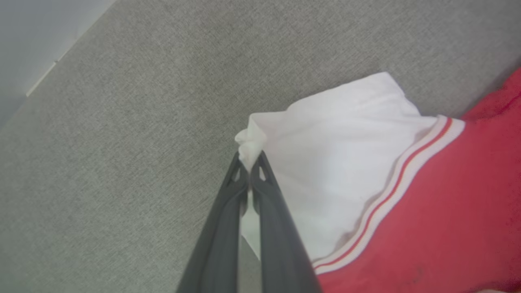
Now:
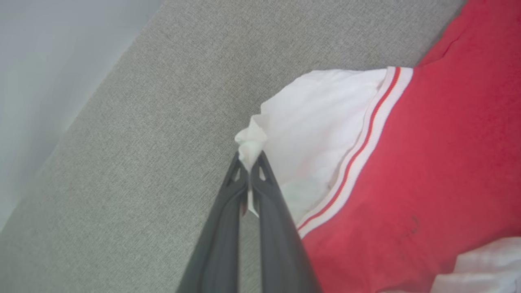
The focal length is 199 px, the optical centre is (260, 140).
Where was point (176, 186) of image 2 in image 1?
[165, 207]
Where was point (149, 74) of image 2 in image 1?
[138, 56]
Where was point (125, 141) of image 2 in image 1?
[100, 141]
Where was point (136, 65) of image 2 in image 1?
[120, 40]
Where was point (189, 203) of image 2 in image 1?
[179, 229]
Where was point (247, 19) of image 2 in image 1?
[283, 8]
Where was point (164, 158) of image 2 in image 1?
[152, 172]
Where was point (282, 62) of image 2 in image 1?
[318, 78]
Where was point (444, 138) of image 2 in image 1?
[466, 194]
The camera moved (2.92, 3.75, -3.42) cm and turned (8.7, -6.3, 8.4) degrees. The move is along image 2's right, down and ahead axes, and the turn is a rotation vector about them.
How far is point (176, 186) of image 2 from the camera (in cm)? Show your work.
In image 1: (165, 207)
Lens distortion: small
Without the rotation = (165, 207) rotated by (-8.7, 6.3, -8.4) degrees = (198, 251)
Disparity in y = 251 - 186 = 65 px
Pixels from centre = 251 - 140 = 111 px
Depth = (focal length × move down - pixels from centre × move ahead) / disparity = (199 × 3.75 - 111 × (-3.42)) / 65 = (746.25 - (-379.62)) / 65 = 1125.87 / 65 = 17.3 cm
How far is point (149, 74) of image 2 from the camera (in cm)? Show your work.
In image 1: (138, 56)
Lens distortion: small
Without the rotation = (138, 56) rotated by (-8.7, 6.3, -8.4) degrees = (163, 108)
Disparity in y = 108 - 74 = 34 px
Pixels from centre = 108 - 140 = -32 px
Depth = (focal length × move down - pixels from centre × move ahead) / disparity = (199 × 3.75 - (-32) × (-3.42)) / 34 = (746.25 - 109.44) / 34 = 636.81 / 34 = 18.7 cm
